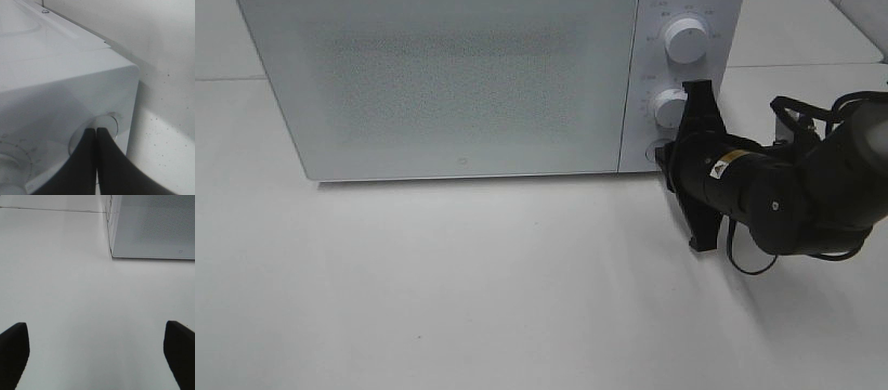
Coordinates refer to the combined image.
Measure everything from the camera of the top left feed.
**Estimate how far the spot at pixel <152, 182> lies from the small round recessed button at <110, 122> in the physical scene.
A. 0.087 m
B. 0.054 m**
B

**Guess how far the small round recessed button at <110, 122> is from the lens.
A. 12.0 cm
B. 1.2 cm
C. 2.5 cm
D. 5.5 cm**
A

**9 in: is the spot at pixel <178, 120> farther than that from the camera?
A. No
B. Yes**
A

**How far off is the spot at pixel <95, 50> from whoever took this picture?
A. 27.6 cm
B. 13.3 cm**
B

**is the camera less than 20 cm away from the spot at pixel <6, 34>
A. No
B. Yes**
B

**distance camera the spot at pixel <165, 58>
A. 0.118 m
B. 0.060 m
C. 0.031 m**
A

